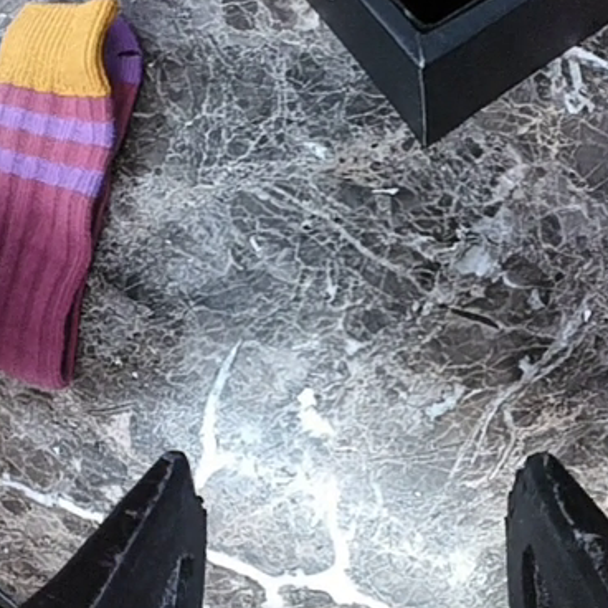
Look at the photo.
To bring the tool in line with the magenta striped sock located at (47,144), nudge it left.
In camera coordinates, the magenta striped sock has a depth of 19.8 cm.
